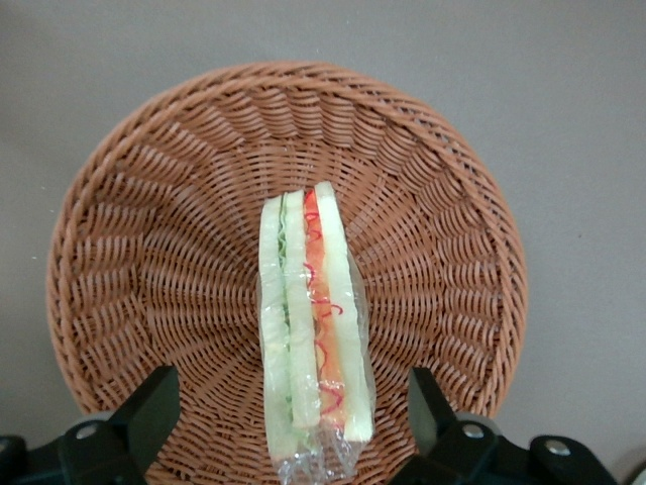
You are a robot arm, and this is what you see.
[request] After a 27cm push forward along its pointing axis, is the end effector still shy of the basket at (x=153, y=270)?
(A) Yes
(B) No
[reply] (B)
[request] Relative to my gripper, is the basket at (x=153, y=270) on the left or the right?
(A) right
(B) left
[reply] (B)
